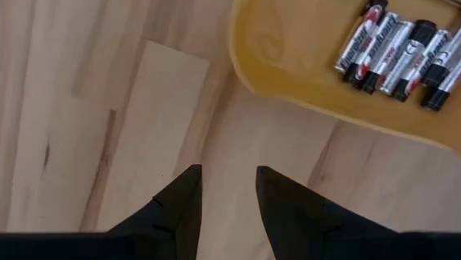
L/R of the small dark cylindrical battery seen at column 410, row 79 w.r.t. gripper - Right
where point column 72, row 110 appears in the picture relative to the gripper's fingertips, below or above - Above
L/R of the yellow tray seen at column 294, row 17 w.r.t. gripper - Right
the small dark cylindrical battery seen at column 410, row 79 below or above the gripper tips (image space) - Above
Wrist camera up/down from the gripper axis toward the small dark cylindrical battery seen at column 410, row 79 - Up
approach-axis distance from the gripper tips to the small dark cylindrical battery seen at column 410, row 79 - 0.061 m
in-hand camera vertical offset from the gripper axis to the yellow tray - Up by 0.065 m
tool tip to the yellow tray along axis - 0.075 m
